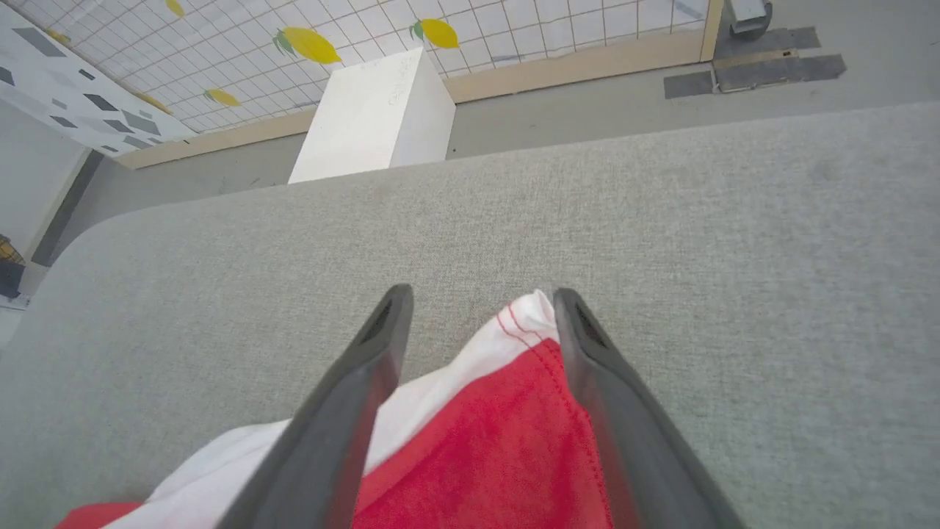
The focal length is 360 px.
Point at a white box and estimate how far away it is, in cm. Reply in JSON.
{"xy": [383, 118], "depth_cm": 62.1}
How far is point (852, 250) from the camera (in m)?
0.130
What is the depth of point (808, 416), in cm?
11.3
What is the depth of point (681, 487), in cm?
5.4
